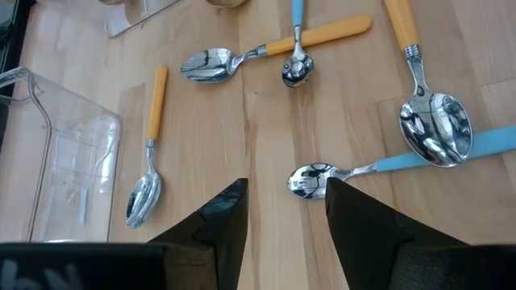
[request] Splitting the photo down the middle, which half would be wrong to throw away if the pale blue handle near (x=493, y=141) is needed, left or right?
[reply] Right
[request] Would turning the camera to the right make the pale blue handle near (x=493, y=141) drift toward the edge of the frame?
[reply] No
